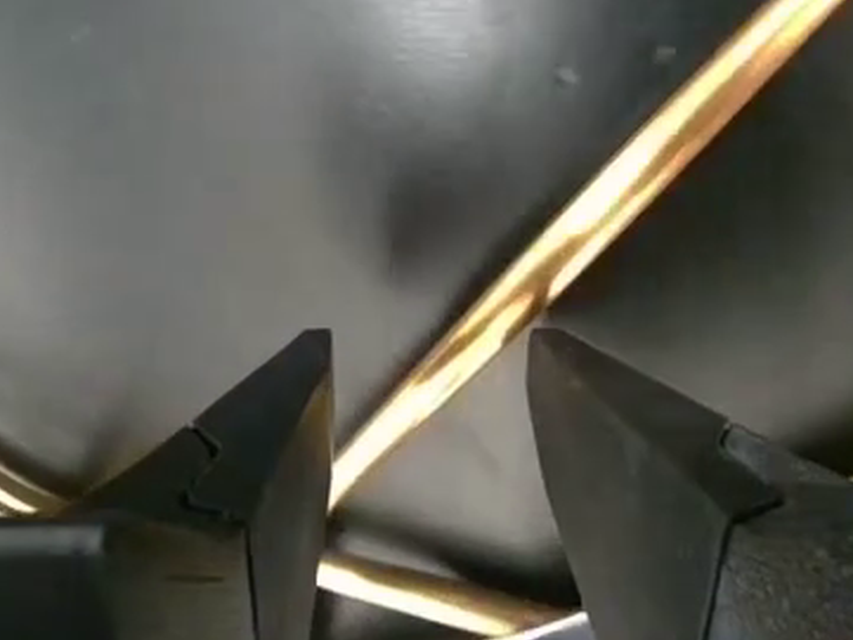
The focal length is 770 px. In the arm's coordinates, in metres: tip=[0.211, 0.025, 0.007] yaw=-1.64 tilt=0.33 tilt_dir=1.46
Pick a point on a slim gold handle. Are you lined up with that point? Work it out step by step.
Slim gold handle: pixel (712, 98)
Where the gripper would land: (448, 335)
Offset right in the image ≈ 0.032 m
Offset up in the image ≈ 0.038 m
Image right, in the arm's axes = (cos(yaw), sin(yaw)) = (cos(-1.64), sin(-1.64)) = (-0.069, -0.998)
Image up, in the arm's axes = (-sin(yaw), cos(yaw)) = (0.998, -0.069)
Move = offset right × image right + offset up × image up = 0.032 × (-0.069, -0.998) + 0.038 × (0.998, -0.069) = (0.036, -0.035) m
Target = tip + move = (0.211, 0.025) + (0.036, -0.035) = (0.247, -0.010) m
Distance to move = √(0.036² + (-0.035)²) = 0.050 m
Lined up (within 0.02 m)? 0.050 ≥ 0.02, so no
